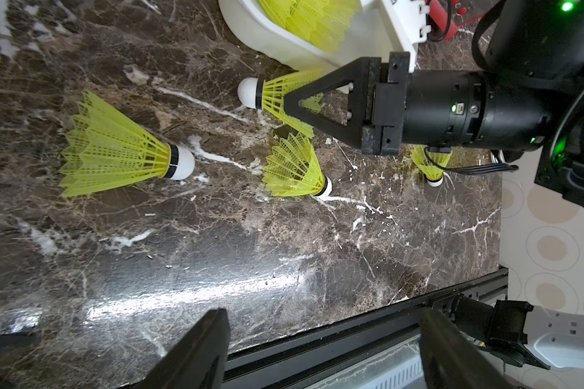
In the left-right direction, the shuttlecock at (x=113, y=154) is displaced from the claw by 13.0 centimetres to the left.
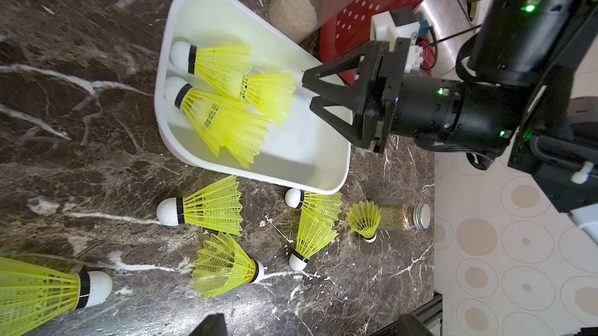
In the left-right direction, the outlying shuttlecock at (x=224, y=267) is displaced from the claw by 10.1 centimetres to the left.
